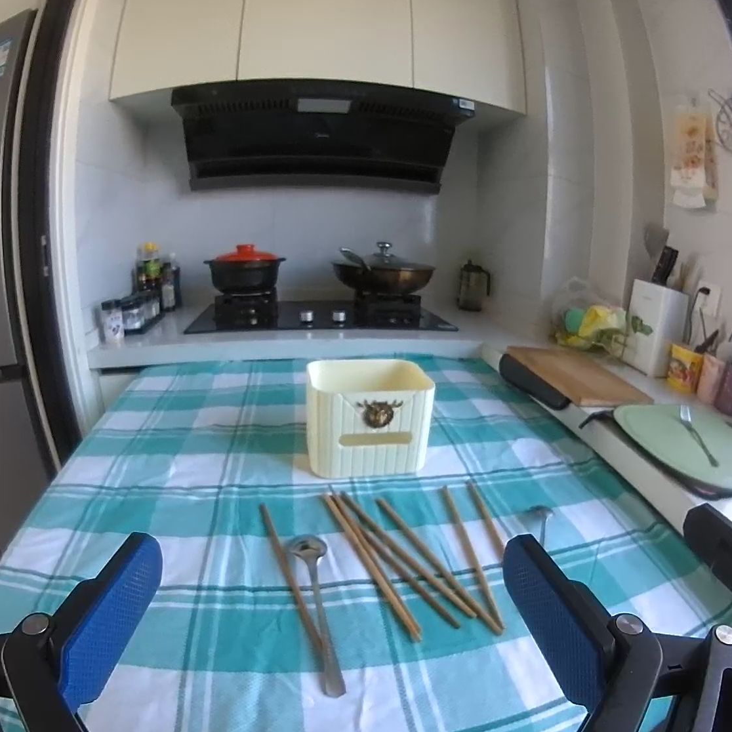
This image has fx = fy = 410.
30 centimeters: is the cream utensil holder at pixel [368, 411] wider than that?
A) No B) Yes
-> A
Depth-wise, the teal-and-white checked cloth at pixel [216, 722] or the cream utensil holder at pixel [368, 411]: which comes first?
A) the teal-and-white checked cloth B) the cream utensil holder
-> A
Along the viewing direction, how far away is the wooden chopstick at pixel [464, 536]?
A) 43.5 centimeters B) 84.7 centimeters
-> A
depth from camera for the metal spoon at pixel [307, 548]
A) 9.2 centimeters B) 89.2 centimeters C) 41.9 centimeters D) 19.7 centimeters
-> C
